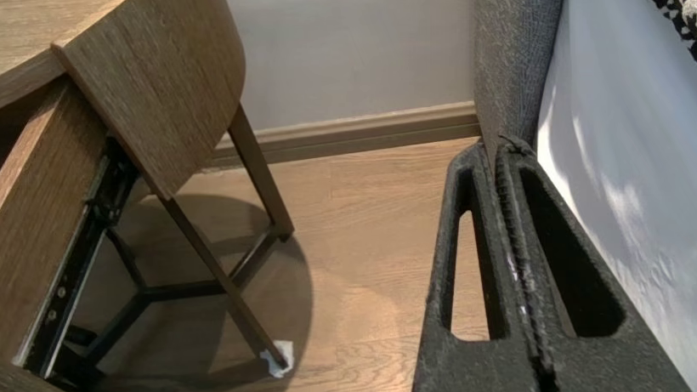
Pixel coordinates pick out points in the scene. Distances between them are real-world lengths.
**Tell me how far it is between the spot at pixel (x=328, y=146) and the spot at pixel (x=327, y=198). Answer in a sentence.**
I'd say 4.1 in.

**Give the 3D distance separating the spot at pixel (x=46, y=50) and the spot at pixel (x=435, y=118). Tell me briefly.**
Roughly 29.7 in in a straight line.

**checking depth order, the spot at pixel (x=2, y=303) or the spot at pixel (x=327, y=198) nearer the camera? Answer in a sentence.**
It's the spot at pixel (x=2, y=303).

**At what distance from the camera does the spot at pixel (x=46, y=50) appear? Tell me briefly.**
Roughly 13.4 in from the viewpoint.

**How far off is the spot at pixel (x=682, y=353) from whoever took this picture? Tell me briefly.**
Around 11.7 in.

**Range to the spot at pixel (x=328, y=146)? Tell me briefly.**
41.9 in from the camera.

**is the camera less than 20 in away from the spot at pixel (x=40, y=82)**
yes

